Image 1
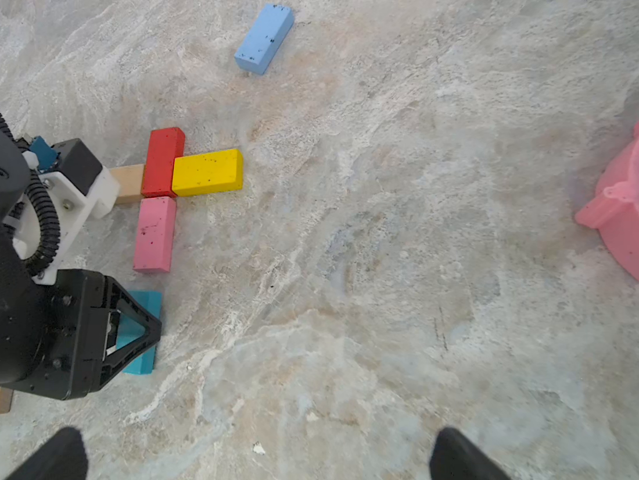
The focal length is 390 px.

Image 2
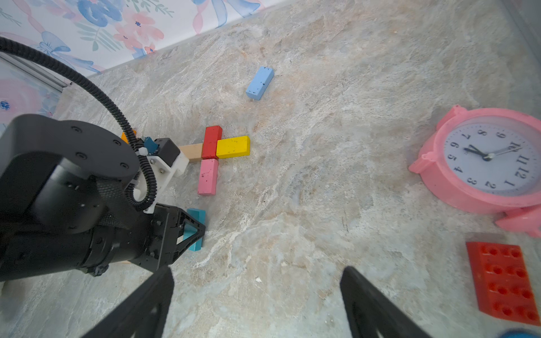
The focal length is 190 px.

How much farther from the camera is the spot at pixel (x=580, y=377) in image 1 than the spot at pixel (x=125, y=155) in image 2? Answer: 102 mm
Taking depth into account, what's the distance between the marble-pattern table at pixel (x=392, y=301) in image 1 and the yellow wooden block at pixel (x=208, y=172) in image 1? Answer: 178 mm
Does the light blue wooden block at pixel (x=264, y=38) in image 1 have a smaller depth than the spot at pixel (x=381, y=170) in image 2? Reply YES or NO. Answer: NO
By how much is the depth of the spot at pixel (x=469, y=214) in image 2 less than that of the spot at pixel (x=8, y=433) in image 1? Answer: 79 mm
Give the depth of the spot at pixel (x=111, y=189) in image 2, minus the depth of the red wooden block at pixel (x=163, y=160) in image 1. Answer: -199 mm
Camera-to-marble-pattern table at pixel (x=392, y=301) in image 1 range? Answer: 285 mm
